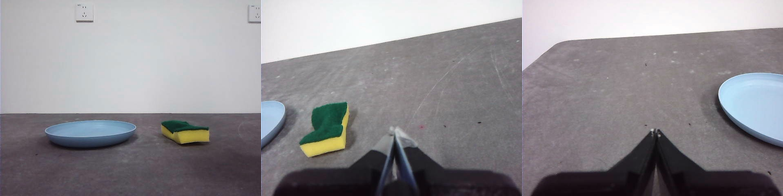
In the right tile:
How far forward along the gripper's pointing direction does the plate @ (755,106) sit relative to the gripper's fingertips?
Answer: 19.0 cm
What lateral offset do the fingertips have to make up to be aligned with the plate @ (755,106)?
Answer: 17.7 cm to the right
